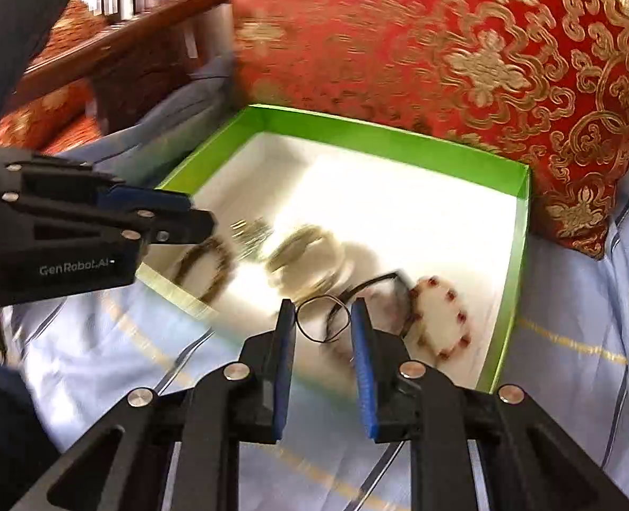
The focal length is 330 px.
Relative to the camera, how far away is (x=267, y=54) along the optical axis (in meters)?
0.289

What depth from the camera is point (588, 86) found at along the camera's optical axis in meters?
0.135

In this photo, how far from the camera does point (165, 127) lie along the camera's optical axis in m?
0.331

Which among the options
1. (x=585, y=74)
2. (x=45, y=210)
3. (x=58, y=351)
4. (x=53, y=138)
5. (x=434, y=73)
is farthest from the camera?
(x=53, y=138)

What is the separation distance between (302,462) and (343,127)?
271 millimetres

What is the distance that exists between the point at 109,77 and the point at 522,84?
404mm

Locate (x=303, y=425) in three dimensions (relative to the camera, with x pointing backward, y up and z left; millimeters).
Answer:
(-199, -115, 8)

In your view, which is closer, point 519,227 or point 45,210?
point 45,210

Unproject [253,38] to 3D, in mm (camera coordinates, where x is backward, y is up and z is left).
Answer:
(-285, 227, 67)

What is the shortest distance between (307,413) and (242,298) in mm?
106

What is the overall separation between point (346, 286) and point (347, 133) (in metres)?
0.138

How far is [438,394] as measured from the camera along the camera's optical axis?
0.071m

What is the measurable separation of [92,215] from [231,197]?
0.785 ft

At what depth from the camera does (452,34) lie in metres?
0.171

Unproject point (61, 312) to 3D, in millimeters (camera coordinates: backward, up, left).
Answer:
(-260, -65, 261)

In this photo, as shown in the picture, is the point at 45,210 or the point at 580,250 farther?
the point at 580,250

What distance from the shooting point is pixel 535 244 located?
25.0cm

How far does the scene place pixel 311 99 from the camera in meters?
0.297

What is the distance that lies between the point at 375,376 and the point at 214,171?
0.270m

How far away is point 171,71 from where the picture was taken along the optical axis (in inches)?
13.16

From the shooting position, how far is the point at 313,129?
298mm

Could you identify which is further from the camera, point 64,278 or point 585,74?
point 585,74

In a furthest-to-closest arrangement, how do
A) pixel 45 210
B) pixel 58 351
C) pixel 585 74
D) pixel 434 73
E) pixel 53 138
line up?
pixel 53 138 > pixel 58 351 > pixel 434 73 > pixel 585 74 > pixel 45 210
